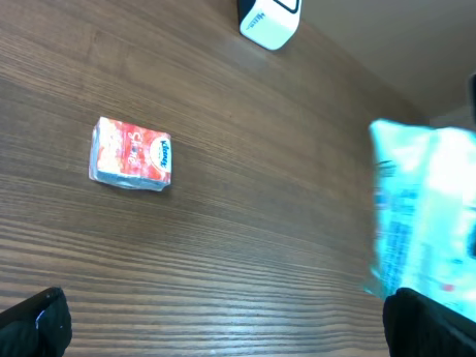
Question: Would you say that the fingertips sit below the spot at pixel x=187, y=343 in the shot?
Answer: No.

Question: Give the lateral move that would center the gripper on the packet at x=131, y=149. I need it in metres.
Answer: 0.092 metres left to line up with the packet at x=131, y=149.

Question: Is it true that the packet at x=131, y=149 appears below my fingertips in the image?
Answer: No.

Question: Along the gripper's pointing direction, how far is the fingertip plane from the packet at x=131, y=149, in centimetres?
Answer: 21.9 centimetres.

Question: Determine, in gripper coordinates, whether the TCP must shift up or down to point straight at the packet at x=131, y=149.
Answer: To aim directly at the packet at x=131, y=149, the end effector must shift, in its own frame, down.

